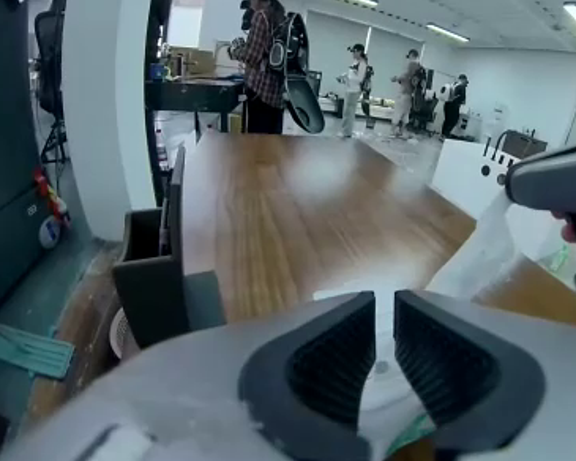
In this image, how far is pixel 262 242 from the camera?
37.0 centimetres

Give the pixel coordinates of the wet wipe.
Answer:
(494, 258)

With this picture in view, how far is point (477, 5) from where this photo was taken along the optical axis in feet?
6.044

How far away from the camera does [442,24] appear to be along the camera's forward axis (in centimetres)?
292.5

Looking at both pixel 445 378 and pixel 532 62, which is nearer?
pixel 445 378

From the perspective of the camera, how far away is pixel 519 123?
2845mm

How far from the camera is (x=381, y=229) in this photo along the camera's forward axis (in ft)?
1.308

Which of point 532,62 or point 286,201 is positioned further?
point 532,62

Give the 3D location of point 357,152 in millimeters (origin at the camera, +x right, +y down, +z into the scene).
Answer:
(226, -261, 755)

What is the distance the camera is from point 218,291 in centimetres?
29.1

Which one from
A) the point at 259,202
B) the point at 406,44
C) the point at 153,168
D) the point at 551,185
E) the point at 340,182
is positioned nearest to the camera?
the point at 551,185

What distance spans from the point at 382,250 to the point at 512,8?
447.3 cm

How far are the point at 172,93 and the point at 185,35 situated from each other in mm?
5500

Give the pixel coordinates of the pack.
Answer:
[400,425]

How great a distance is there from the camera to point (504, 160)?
54.40 inches

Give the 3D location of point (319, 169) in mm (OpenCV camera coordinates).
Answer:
(77, -155, 607)

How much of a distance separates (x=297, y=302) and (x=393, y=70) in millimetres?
5518

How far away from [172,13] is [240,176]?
22.463 feet

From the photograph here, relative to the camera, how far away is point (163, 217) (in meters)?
0.238
